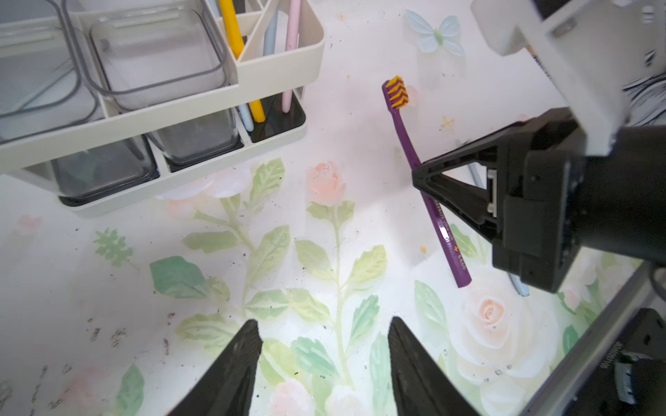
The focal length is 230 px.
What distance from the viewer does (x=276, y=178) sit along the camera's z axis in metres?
0.251

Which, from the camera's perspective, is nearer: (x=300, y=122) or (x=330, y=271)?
(x=330, y=271)

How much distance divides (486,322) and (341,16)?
422 millimetres

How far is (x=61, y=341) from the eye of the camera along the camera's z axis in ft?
0.581

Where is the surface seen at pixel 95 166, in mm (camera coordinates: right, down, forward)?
(-186, -26, 188)

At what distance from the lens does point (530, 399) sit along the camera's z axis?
0.239m

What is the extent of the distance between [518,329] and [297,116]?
1.081 ft

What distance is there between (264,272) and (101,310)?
128 mm

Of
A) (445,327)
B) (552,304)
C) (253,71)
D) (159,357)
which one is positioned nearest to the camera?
(253,71)

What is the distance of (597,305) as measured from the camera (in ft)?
0.952

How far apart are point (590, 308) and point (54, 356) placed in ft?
1.769

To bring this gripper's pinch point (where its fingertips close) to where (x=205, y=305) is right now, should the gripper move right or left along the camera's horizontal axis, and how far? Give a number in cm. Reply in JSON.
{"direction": "left", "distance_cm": 10.5}

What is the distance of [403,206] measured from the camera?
273 mm

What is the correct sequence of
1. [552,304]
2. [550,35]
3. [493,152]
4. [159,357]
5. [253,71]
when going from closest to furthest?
1. [550,35]
2. [493,152]
3. [253,71]
4. [159,357]
5. [552,304]

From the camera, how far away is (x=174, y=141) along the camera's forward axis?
214 mm

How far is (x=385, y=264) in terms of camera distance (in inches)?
9.76

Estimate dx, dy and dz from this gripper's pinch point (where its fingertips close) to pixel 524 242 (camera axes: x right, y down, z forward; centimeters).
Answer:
(9.2, -3.2, 1.3)

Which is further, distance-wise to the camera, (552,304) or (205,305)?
(552,304)

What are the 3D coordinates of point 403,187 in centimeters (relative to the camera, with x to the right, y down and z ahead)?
(9.3, -1.6, 28.1)

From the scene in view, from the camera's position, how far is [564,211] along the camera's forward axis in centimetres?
9.5

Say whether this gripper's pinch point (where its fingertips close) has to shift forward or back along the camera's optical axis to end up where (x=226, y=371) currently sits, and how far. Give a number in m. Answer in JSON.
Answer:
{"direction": "back", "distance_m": 0.027}

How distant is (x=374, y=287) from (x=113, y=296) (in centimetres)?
22.9

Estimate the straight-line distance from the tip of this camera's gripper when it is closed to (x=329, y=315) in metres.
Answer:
0.136

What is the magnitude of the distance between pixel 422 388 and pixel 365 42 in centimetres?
38.8

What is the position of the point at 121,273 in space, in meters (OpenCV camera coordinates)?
(-0.173, 0.057, 0.198)

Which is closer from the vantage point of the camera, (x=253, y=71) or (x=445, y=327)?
(x=253, y=71)

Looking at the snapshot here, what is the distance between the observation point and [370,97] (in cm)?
31.3
